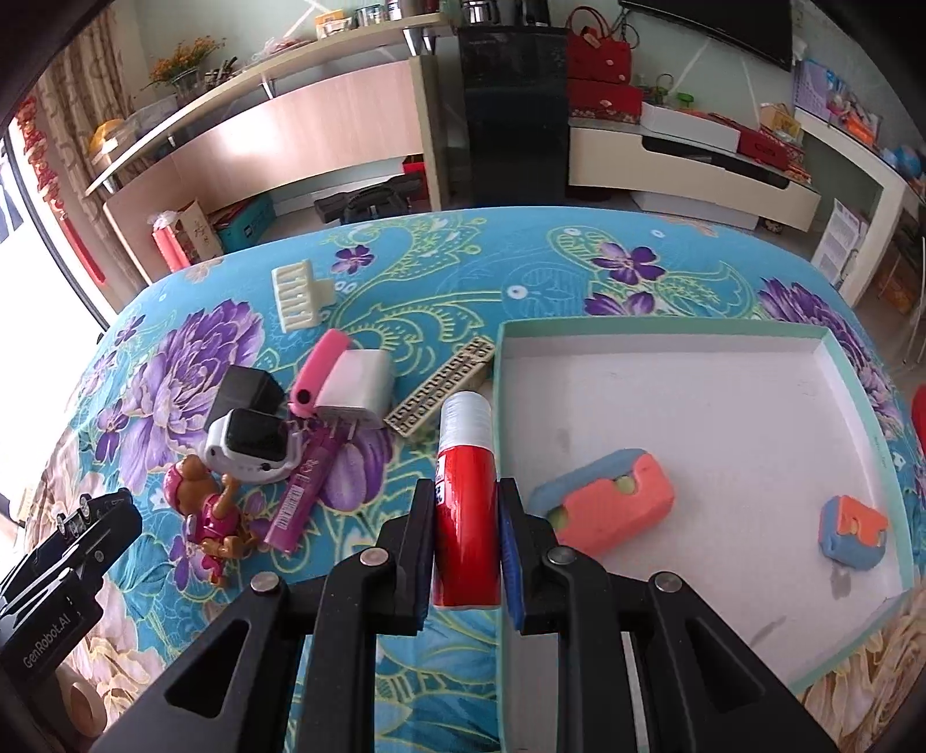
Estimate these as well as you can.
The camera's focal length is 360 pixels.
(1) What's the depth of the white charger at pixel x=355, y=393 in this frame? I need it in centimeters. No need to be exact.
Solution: approximately 20cm
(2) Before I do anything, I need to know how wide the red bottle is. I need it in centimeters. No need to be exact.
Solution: approximately 2cm
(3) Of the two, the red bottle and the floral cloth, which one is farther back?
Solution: the floral cloth
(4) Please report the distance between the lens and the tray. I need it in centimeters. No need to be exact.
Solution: approximately 17cm
